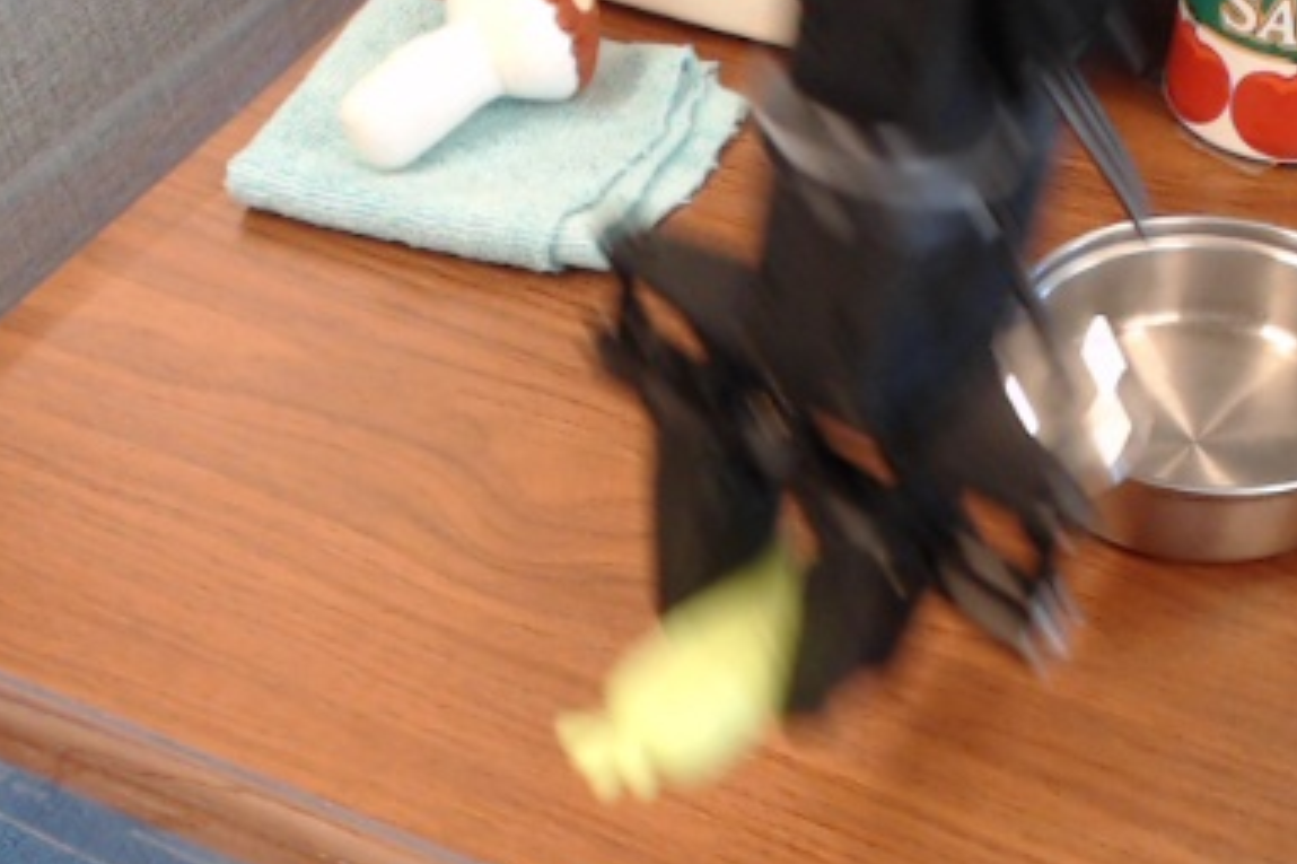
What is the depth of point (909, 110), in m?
0.298
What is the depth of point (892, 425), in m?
0.329
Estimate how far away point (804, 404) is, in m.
0.333
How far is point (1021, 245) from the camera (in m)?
0.343
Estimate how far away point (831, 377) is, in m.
0.329
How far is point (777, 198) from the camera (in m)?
0.321
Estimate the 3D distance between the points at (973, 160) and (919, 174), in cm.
1.1
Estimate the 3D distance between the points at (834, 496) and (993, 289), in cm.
4.4
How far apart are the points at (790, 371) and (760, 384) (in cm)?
0.6
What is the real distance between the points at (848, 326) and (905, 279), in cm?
1.2
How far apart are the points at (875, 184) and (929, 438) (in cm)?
4.6
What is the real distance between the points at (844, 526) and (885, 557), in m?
0.008
